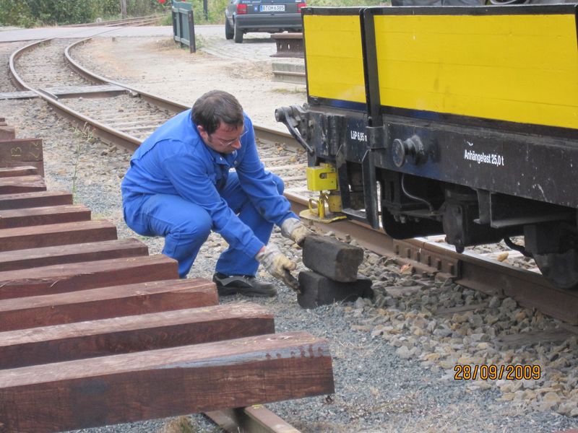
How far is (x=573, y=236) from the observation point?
4.15 m

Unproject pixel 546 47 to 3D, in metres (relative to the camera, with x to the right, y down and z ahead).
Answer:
(0.91, -0.60, 3.18)

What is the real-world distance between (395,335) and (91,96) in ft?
41.8

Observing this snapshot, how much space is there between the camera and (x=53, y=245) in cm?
418

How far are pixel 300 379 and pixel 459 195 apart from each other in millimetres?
1595

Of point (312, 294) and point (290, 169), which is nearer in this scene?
point (312, 294)

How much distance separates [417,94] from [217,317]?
4.91 feet

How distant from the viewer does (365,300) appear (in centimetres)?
491

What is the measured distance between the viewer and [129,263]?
3.73 meters

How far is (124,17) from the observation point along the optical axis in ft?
160

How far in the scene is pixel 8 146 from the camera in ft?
20.5

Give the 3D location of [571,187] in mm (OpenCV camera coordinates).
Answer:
(1018, -105, 3227)

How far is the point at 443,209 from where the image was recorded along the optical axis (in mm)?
4418

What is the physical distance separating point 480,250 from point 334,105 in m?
1.62

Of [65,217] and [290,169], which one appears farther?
[290,169]

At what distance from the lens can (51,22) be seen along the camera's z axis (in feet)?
152

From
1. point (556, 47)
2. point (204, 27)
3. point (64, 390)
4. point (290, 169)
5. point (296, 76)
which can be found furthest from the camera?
point (204, 27)

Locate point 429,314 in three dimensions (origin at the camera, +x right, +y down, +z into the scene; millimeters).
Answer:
(734, 512, 4688)

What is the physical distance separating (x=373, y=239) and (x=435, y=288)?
98 cm

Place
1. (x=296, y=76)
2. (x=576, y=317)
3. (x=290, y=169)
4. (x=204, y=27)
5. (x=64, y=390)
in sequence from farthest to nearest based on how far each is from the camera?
(x=204, y=27) → (x=296, y=76) → (x=290, y=169) → (x=576, y=317) → (x=64, y=390)

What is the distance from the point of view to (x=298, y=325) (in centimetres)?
460

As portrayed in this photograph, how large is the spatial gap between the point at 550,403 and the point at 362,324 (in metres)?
1.30

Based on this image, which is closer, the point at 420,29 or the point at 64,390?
the point at 64,390
